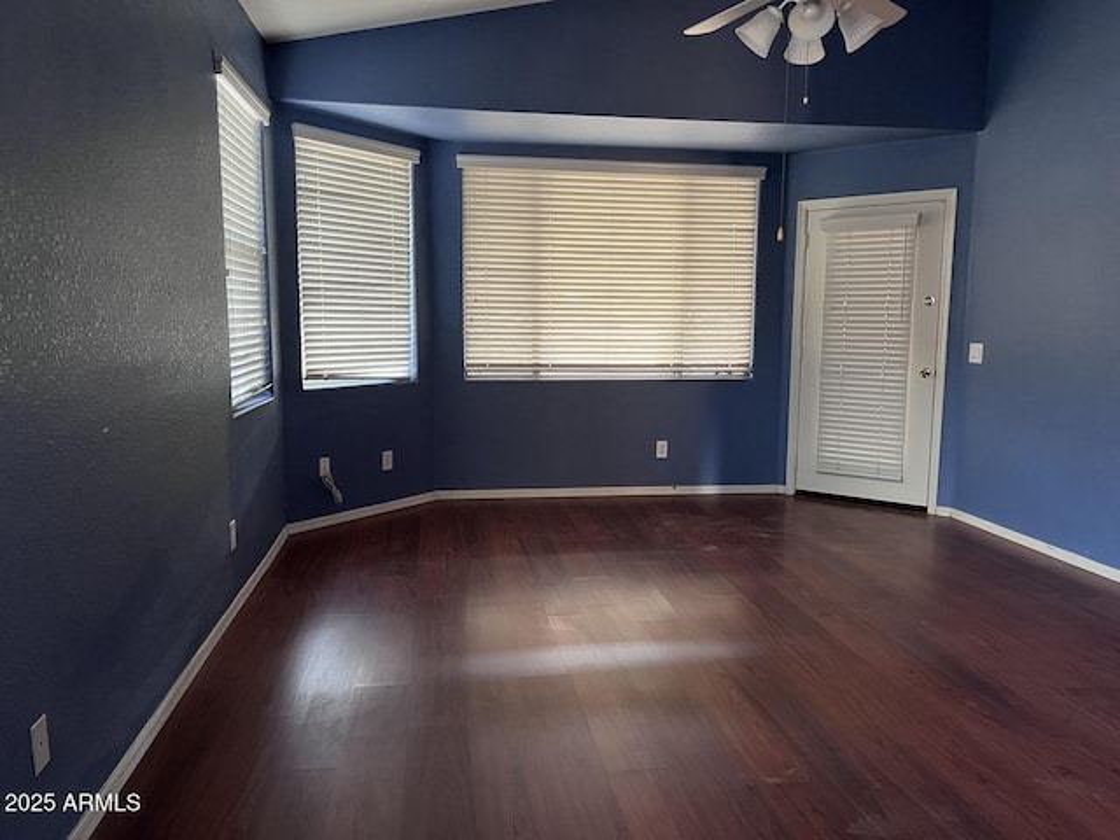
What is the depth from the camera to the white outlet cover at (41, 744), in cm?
164.6
